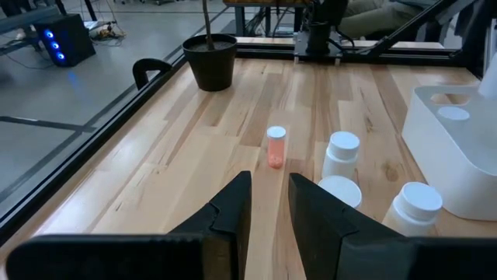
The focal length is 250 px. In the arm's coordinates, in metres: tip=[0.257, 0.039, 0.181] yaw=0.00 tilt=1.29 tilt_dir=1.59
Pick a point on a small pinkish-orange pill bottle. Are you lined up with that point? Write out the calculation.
Small pinkish-orange pill bottle: pixel (276, 132)
Going straight down, the gripper lands: below the image
Gap right in the image ≈ 0.019 m
Gap up in the image ≈ 0.212 m
Image right, in the arm's axes = (cos(yaw), sin(yaw)) = (cos(0.00), sin(0.00)) = (1.000, 0.000)
Image up, in the arm's axes = (-sin(yaw), cos(yaw)) = (0.000, 1.000)
Move = gap right · image right + gap up · image up = 0.019 · (1.000, 0.000) + 0.212 · (0.000, 1.000) = (0.019, 0.212) m
Target = tip + move = (0.257, 0.039) + (0.019, 0.212) = (0.276, 0.251) m
Distance to move = √(0.019² + 0.212²) = 0.213 m
Lined up (within 0.02 m)? 0.213 ≥ 0.02, so no
